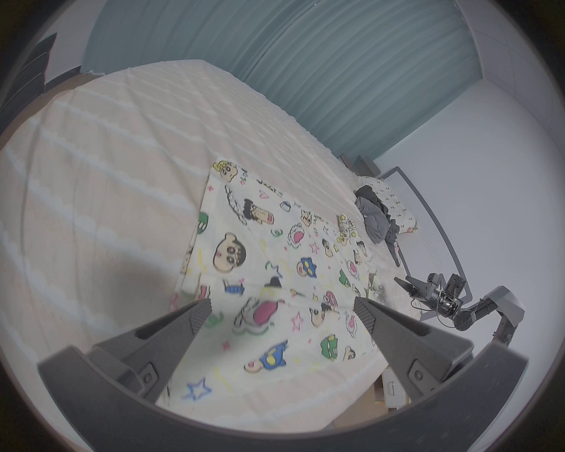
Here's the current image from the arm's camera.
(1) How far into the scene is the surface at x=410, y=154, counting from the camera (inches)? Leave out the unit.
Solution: 52.1
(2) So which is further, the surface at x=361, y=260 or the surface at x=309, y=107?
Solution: surface at x=309, y=107
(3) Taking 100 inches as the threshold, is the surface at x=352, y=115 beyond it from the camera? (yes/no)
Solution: No.
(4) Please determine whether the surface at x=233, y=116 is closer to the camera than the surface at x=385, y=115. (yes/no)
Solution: Yes.
